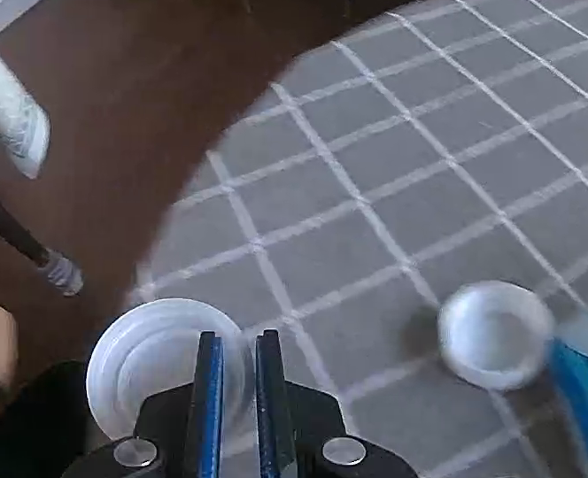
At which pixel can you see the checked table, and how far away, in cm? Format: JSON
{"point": [505, 104], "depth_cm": 21.6}
